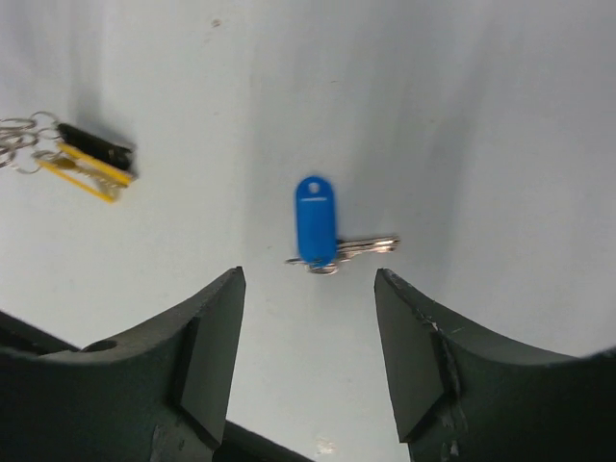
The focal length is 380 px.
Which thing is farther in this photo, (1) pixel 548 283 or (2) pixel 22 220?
(2) pixel 22 220

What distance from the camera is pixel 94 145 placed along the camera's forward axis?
0.777ft

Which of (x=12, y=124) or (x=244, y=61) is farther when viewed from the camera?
(x=12, y=124)

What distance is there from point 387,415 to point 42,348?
0.978 feet

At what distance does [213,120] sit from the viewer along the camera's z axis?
219mm

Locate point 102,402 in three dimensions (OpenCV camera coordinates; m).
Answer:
(-0.029, 0.024, 0.052)

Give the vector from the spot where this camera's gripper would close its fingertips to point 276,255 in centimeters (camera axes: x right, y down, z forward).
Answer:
(-2.0, -0.4, 7.4)

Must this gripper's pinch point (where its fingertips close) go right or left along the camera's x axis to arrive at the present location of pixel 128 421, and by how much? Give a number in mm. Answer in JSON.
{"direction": "left", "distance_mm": 28}

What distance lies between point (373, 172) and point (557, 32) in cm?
9.6

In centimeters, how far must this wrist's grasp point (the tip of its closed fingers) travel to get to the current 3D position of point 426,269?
7.5

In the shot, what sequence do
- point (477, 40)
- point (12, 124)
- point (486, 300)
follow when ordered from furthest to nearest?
point (12, 124)
point (486, 300)
point (477, 40)

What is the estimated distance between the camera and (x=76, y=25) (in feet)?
0.781

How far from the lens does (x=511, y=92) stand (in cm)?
16.5

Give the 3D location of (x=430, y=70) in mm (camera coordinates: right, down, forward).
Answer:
(55, -76, 175)

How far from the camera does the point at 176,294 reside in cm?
25.6

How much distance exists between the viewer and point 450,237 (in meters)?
0.187

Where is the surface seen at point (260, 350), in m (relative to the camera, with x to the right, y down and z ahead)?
(-0.034, 0.076, 0.242)

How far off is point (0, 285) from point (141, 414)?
359mm

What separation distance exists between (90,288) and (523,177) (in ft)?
0.973

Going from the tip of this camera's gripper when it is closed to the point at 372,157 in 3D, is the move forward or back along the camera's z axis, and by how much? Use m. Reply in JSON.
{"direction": "forward", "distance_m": 0.042}

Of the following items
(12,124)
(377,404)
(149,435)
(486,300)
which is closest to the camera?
(149,435)

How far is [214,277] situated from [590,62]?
22.2 centimetres

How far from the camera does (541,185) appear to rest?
16.8 cm

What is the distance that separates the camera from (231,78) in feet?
0.689

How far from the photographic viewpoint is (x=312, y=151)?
0.664 feet

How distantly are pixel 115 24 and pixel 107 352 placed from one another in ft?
0.765

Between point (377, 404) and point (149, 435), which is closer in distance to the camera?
point (149, 435)
